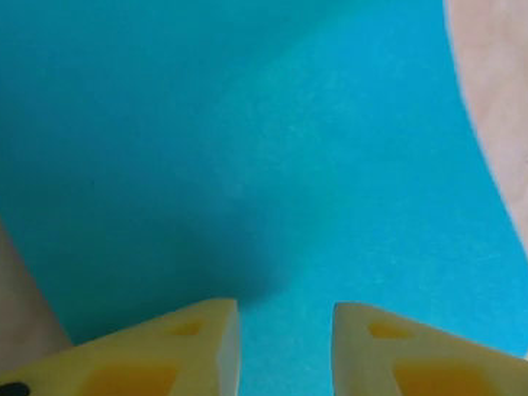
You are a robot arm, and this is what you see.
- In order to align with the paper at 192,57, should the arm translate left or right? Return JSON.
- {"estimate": "left"}
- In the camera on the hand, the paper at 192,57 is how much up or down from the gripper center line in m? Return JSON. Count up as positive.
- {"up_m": 0.042}
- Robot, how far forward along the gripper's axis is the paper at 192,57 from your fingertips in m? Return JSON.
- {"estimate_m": 0.015}
